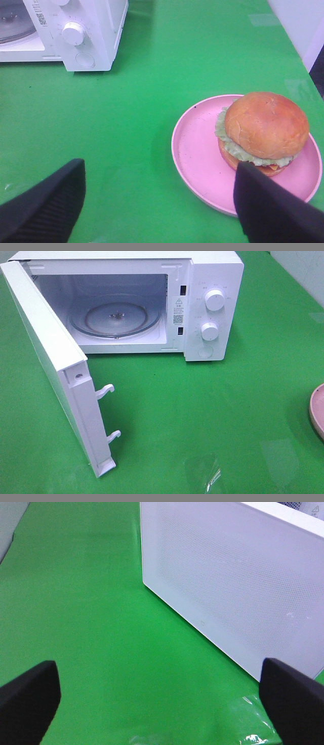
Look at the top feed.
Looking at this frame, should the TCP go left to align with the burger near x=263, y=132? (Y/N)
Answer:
N
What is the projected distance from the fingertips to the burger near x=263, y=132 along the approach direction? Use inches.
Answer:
6.5 inches
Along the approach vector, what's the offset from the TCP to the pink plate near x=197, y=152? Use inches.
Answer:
9.3 inches
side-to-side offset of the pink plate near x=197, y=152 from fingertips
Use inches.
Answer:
Right: 2.3 inches
